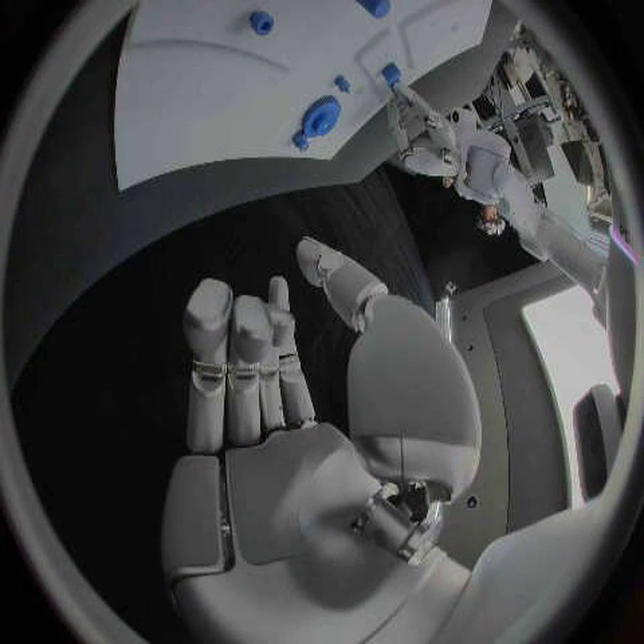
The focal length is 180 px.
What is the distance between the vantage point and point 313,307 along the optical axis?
0.74 metres

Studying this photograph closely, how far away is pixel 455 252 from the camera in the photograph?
97.14 inches

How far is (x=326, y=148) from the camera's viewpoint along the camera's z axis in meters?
0.30

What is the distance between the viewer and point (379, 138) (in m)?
0.39

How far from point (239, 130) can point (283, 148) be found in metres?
0.10

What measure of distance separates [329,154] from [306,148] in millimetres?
153

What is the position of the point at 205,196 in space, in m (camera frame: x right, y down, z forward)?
(-0.160, -0.144, 0.207)

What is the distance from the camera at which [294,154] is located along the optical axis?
26.2 cm

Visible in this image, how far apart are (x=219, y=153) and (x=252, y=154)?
55 millimetres

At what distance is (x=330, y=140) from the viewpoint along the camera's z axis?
0.28 m

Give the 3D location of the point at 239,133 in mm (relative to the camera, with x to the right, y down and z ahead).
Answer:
(-87, -169, 148)

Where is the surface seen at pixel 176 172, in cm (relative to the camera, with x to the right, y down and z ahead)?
(-15.0, -12.8, 13.2)

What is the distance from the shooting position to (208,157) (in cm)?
14.9

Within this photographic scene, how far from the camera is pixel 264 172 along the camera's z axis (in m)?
0.26

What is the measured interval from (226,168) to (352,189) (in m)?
1.40

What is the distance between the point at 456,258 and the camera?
8.188 feet
